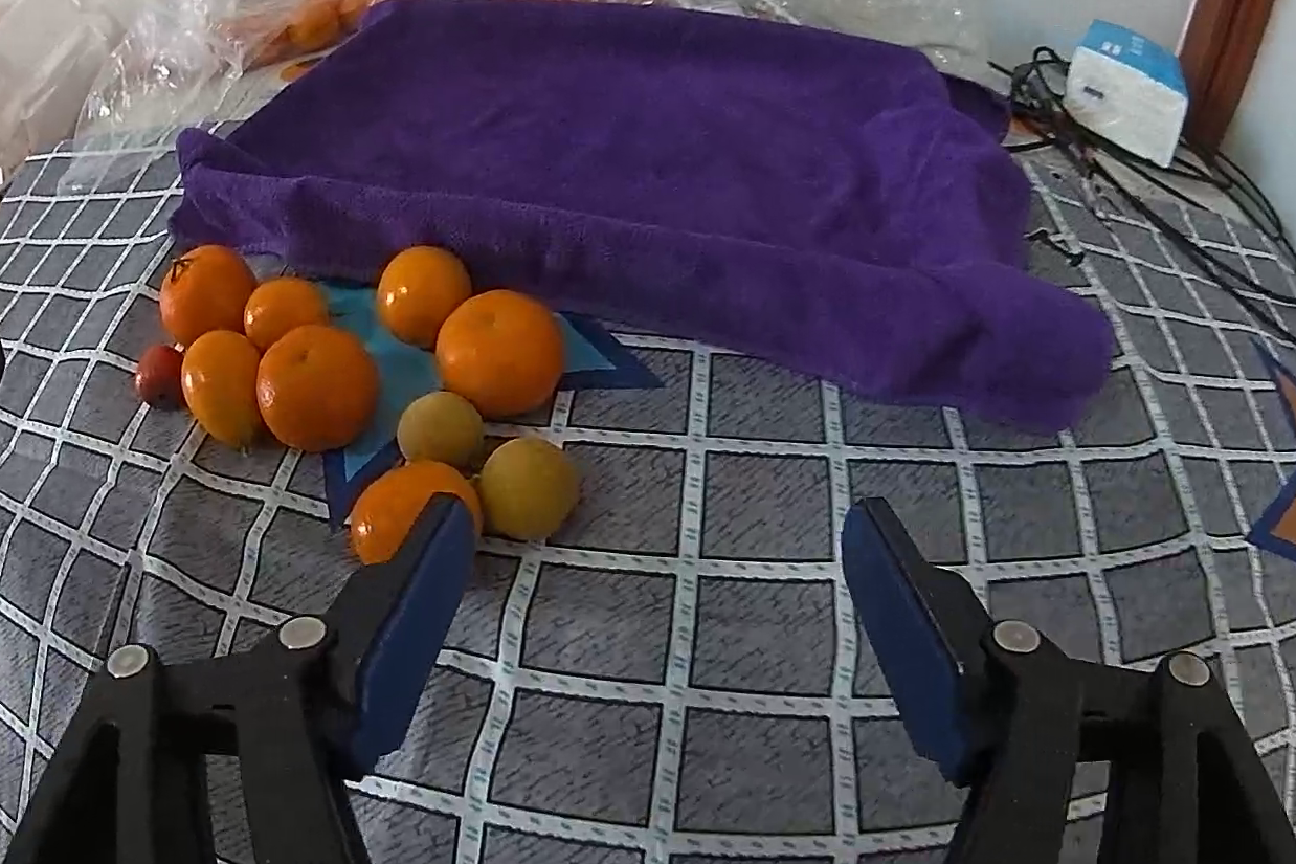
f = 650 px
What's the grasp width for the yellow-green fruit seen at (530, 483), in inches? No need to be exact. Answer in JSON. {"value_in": 1}
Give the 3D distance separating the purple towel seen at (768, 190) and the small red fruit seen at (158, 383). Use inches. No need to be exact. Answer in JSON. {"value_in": 10}
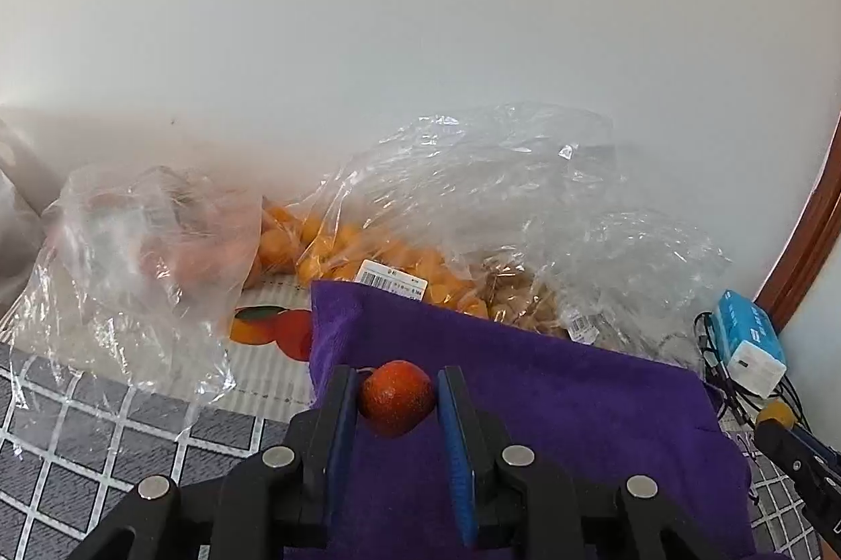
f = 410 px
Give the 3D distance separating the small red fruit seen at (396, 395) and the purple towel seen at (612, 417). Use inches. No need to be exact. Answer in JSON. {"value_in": 11}
